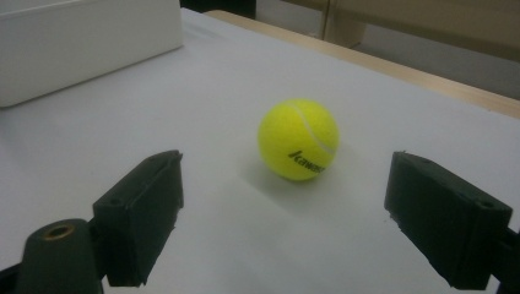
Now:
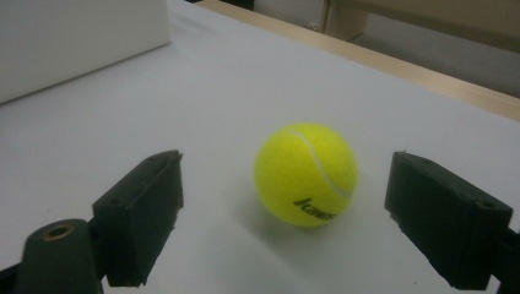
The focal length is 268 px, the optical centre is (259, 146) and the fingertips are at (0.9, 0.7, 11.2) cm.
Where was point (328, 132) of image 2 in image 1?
[315, 103]
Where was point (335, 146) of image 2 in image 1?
[320, 112]
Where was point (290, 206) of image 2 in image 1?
[285, 158]
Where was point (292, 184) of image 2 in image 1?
[286, 140]
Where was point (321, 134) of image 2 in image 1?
[310, 104]
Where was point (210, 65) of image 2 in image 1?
[218, 64]
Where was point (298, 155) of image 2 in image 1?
[290, 118]
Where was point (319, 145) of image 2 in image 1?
[307, 111]
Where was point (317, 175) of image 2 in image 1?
[305, 133]
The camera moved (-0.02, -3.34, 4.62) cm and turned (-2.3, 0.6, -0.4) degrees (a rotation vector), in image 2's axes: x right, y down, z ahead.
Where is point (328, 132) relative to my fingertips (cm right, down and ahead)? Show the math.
Match in image 1: (315, 103)
Lens distortion: small
Corrected for the turn = (315, 103) rotated by (2.3, -0.6, 0.4) degrees = (313, 92)
Parallax in y = 92 - 132 = -40 px
Pixels from centre = 92 - 146 = -54 px
Depth = (focal length * move down - pixels from centre * move ahead) / parallax = (268 * (-3.34) - (-54) * 4.62) / (-40) = (-895.12 - (-249.48)) / (-40) = -645.64 / (-40) = 16.1 cm
Right of the camera = (x - centre x) * depth / focal length = (328 - 259) * 16.1 / 268 = 4.1 cm
Down from the camera = (y - centre y) * depth / focal length = (132 - 146) * 16.1 / 268 = -0.8 cm
Offset = (right, down, depth) - fingertips = (4.1, -0.8, 16.1) - (0.9, 0.7, 11.2) = (3.2, -1.5, 4.9) cm
Between the fingers? no
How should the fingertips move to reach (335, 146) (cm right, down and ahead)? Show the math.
Match in image 1: (320, 112)
Lens distortion: small
Corrected for the turn = (320, 112) rotated by (2.3, -0.6, 0.4) degrees = (318, 102)
Parallax in y = 102 - 146 = -44 px
Pixels from centre = 102 - 146 = -44 px
Depth = (focal length * move down - pixels from centre * move ahead) / parallax = (268 * (-3.34) - (-44) * 4.62) / (-44) = (-895.12 - (-203.28)) / (-44) = -691.84 / (-44) = 15.7 cm
Right of the camera = (x - centre x) * depth / focal length = (335 - 259) * 15.7 / 268 = 4.5 cm
Down from the camera = (y - centre y) * depth / focal length = (146 - 146) * 15.7 / 268 = 0.0 cm
Offset = (right, down, depth) - fingertips = (4.5, 0.0, 15.7) - (0.9, 0.7, 11.2) = (3.6, -0.7, 4.5) cm
Between the fingers? no
